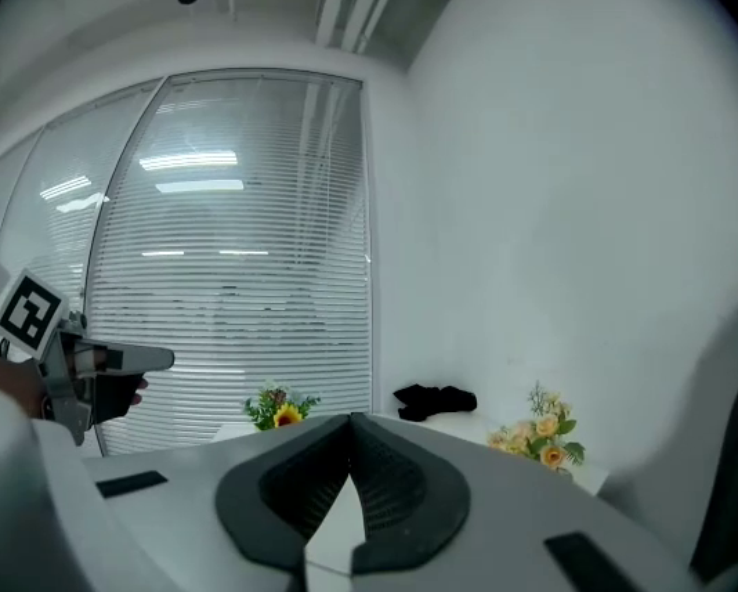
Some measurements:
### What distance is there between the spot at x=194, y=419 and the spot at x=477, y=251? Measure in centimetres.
111 cm.

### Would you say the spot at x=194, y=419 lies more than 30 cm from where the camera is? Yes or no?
Yes.

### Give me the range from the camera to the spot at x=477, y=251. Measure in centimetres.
67 cm.

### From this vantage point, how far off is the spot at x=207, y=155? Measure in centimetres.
61 cm.

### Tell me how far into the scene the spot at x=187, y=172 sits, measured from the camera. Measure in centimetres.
57 cm.

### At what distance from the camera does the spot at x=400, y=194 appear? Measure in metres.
0.83 m.

